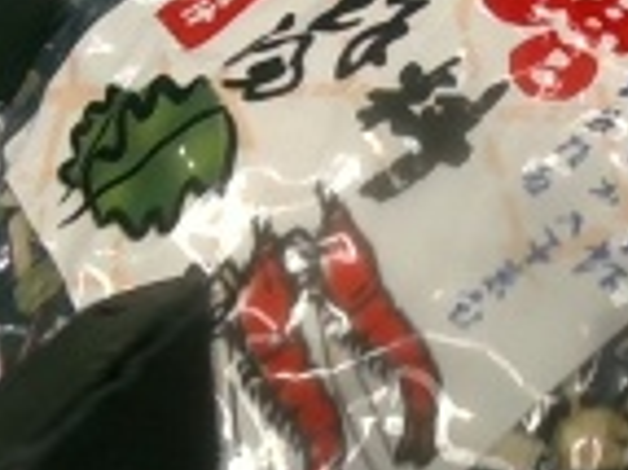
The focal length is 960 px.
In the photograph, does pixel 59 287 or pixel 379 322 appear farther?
pixel 59 287

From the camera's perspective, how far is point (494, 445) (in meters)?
0.114

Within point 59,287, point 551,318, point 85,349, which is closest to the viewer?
point 85,349

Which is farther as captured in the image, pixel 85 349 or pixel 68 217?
pixel 68 217

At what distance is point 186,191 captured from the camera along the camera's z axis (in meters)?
0.141

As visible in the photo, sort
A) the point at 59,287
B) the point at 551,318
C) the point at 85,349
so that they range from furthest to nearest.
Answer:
the point at 59,287
the point at 551,318
the point at 85,349

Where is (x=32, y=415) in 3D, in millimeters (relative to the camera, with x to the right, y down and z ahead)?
(-20, 13, 74)

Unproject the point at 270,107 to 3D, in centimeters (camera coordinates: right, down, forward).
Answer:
(-0.5, -1.8, 14.1)

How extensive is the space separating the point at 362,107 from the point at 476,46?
19 millimetres

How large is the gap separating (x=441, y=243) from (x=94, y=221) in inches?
2.14

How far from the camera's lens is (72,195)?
0.154 meters

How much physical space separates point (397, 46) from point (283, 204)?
0.030 m

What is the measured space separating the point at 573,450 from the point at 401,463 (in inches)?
0.83

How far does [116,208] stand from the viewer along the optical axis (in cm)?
14.7

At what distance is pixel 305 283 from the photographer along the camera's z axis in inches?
5.04

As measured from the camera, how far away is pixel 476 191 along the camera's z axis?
12.5 cm

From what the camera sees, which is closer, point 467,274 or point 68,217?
point 467,274

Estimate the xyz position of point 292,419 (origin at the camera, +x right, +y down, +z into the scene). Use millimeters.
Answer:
(-2, 23, 123)

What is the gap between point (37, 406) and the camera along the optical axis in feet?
0.249

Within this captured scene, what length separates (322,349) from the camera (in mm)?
124

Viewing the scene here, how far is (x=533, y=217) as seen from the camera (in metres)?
0.122

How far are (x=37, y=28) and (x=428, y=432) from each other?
0.316 feet
